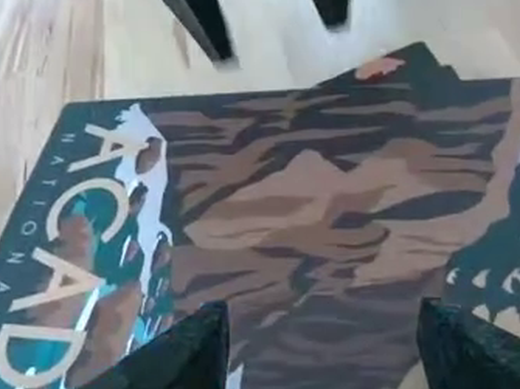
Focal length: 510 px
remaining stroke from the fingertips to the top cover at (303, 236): 3 inches.
